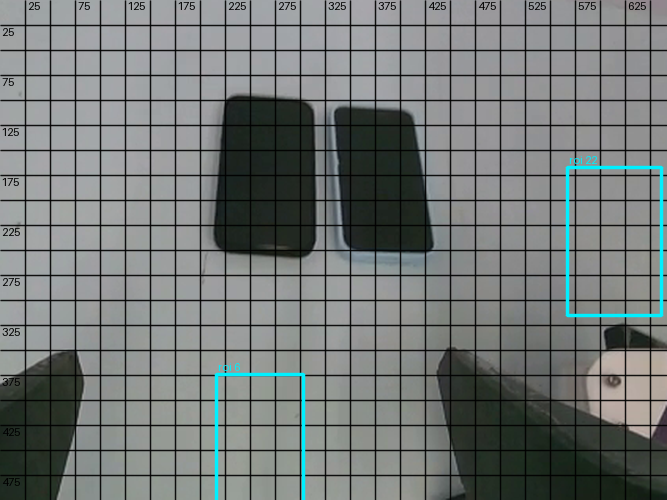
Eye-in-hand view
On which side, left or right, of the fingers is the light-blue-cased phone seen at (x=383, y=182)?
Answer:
right
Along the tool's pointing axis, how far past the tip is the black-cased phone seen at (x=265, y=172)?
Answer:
0.284 meters
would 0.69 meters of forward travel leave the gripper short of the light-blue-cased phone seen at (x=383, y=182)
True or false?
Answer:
false
